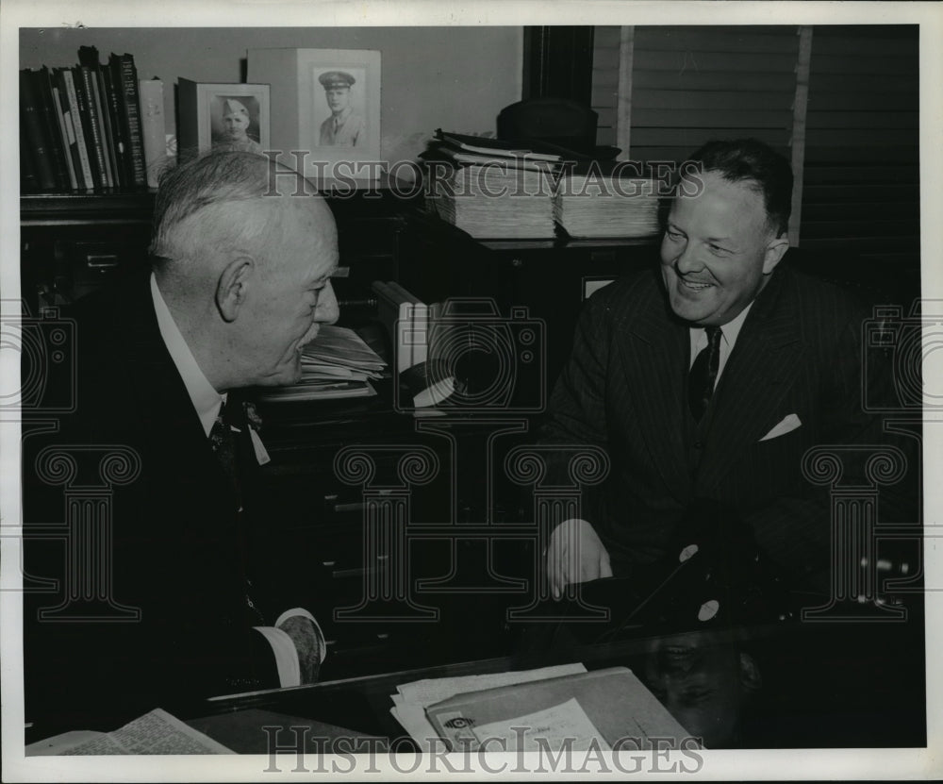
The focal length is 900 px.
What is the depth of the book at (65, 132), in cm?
218.8
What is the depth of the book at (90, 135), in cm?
219.7
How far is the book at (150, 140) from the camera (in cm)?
229.5
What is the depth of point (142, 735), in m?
1.23
